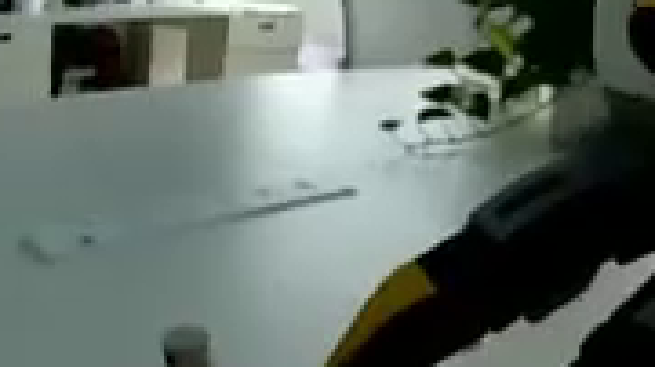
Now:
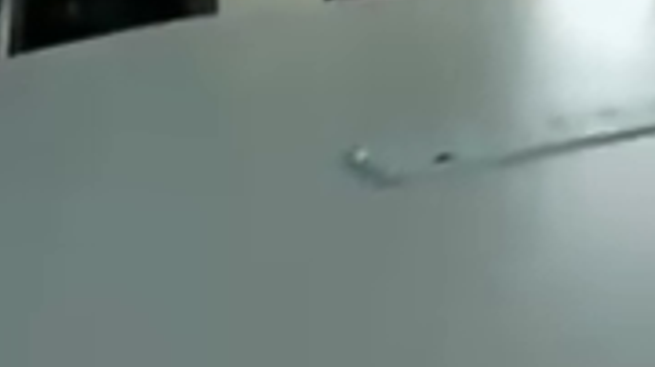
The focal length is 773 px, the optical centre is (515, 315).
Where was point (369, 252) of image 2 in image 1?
[29, 306]
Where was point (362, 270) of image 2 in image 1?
[22, 318]
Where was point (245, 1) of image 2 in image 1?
out of view
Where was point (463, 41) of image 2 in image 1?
[136, 141]
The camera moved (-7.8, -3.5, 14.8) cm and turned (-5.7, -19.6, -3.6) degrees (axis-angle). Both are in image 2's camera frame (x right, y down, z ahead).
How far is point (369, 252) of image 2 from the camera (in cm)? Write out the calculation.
Match in image 1: (29, 306)
Lens distortion: too large to triangulate
Estimated depth ≈ 31.2 cm
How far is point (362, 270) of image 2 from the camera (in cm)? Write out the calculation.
Match in image 1: (22, 318)
Lens distortion: too large to triangulate
Estimated depth ≈ 29.8 cm
